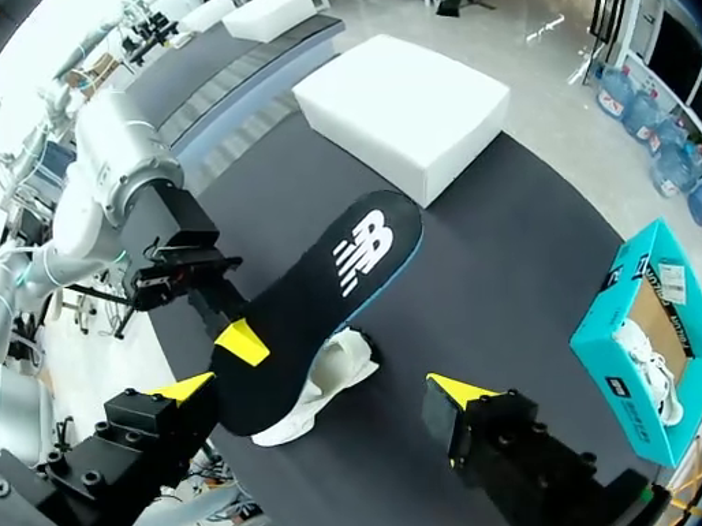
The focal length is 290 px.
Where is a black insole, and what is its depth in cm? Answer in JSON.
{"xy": [376, 235], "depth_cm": 19.3}
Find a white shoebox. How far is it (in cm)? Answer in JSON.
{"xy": [409, 109], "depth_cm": 44.2}
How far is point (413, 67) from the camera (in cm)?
47.2
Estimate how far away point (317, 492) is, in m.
0.440
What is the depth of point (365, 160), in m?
0.584
